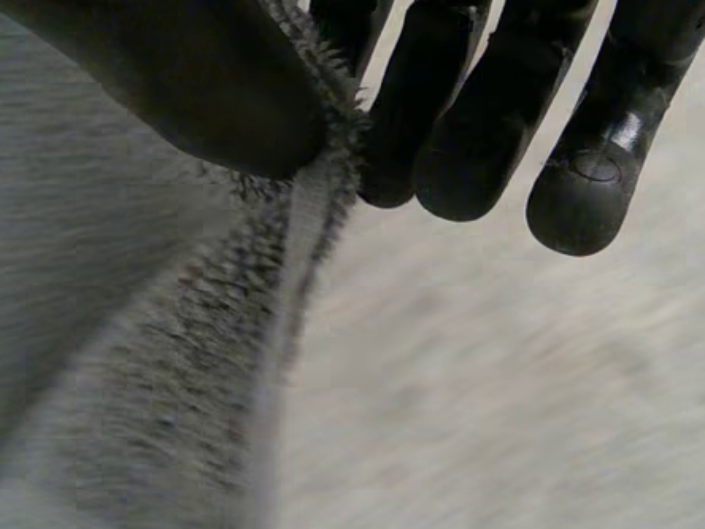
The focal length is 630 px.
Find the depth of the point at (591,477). The depth is 51.7 cm.
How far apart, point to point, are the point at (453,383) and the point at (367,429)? approx 8.5 cm
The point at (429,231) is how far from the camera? The camera is 57.4 cm from the point at (429,231).
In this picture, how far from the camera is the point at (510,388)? 53.9 cm.
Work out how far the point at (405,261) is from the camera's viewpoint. Approximately 57.4 cm.
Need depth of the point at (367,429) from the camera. 55.1 cm, roughly.
